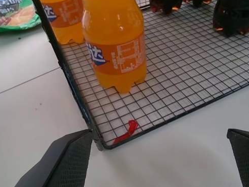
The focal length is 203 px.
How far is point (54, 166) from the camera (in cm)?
6.6
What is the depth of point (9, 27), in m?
0.33
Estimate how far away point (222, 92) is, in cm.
22.7
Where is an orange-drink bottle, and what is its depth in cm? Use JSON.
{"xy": [114, 39], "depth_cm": 18.9}
